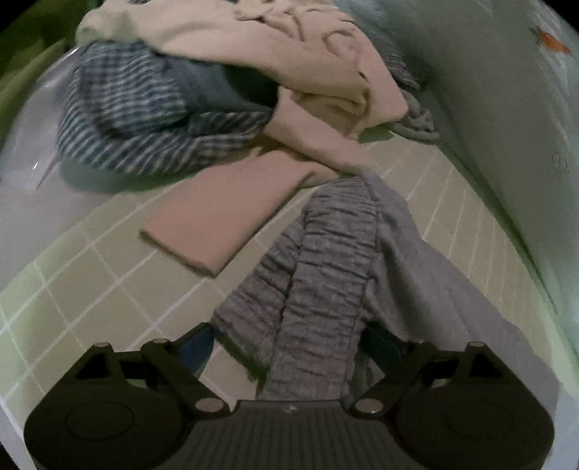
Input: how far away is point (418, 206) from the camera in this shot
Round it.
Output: 29 cm
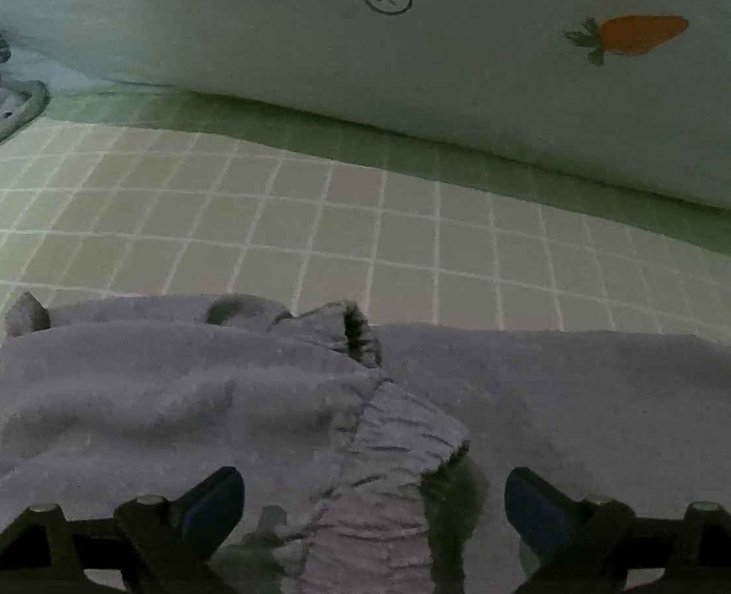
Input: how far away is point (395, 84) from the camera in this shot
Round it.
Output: 31 cm
